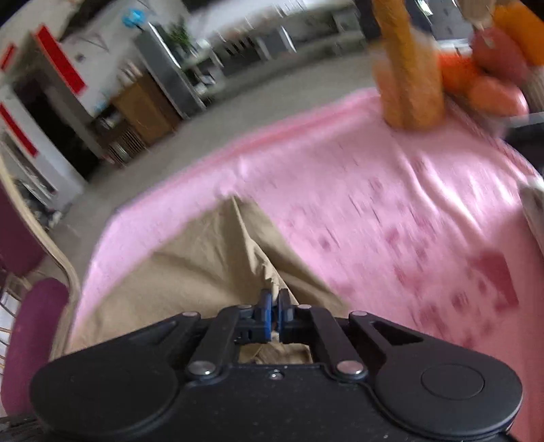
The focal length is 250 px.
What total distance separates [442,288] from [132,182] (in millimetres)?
2029

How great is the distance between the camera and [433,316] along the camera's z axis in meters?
0.149

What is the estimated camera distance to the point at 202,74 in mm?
1703

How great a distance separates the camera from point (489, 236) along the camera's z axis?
6.16 inches

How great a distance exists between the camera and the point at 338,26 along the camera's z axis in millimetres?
1395

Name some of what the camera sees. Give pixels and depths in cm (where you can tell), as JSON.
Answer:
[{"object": "red panels", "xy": [61, 63]}, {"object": "pink cloth", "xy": [390, 204], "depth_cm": 22.0}, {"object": "bottle", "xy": [407, 78], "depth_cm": 20.5}]

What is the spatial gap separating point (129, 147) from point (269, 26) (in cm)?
156.4

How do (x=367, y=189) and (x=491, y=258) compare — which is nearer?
(x=491, y=258)

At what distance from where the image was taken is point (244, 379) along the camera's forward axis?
0.180 ft

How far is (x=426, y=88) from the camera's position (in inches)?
8.11

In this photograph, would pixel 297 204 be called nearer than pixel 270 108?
Yes

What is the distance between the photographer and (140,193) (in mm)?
1489

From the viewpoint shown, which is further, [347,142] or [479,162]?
[347,142]

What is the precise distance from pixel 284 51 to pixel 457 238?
6.363ft

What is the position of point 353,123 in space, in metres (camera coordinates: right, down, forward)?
(0.103, -0.156, 0.317)

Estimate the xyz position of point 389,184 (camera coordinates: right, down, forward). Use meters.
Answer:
(0.111, -0.052, 0.233)

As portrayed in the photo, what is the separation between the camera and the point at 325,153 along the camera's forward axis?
30.2 cm

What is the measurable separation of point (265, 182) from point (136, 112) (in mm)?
1990
